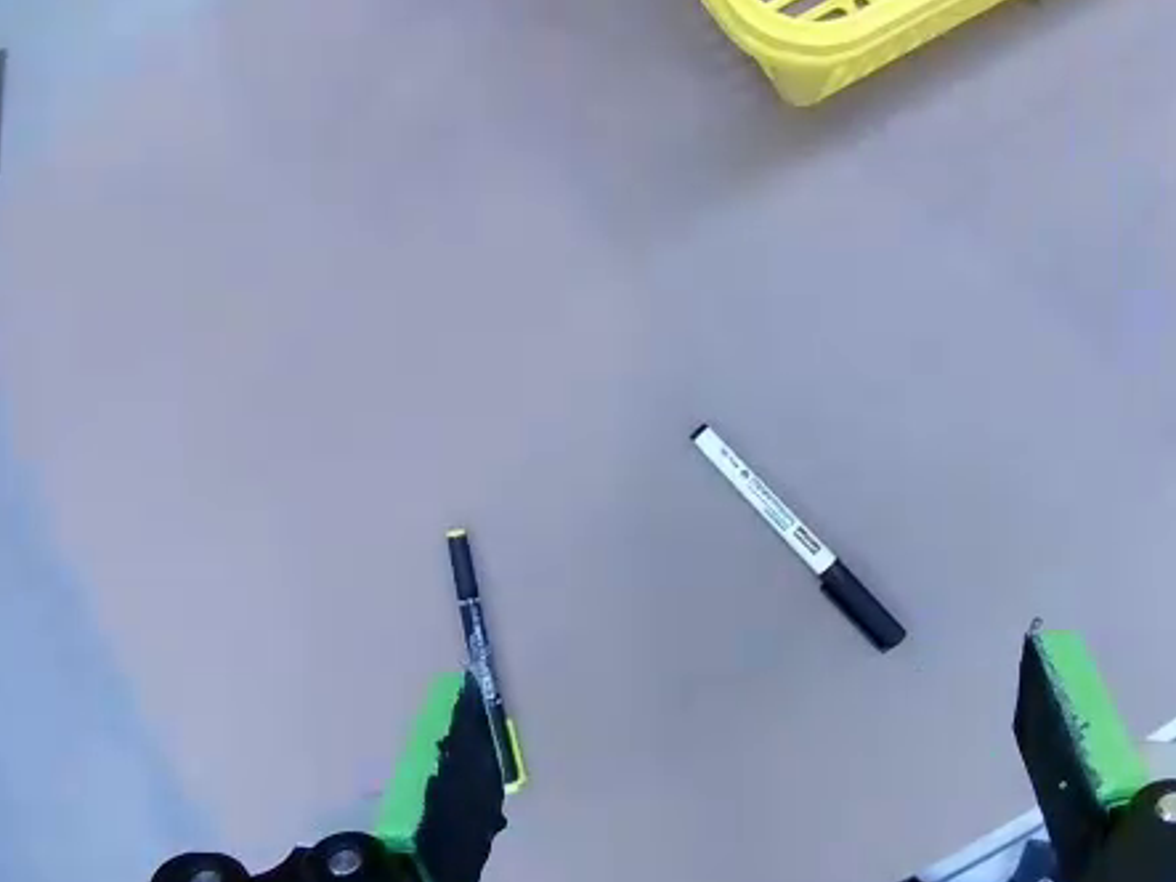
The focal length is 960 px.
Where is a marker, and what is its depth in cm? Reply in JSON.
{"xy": [842, 588], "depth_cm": 43.0}
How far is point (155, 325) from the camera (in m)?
0.463
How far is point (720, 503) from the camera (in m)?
0.442
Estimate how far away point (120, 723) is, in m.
1.315
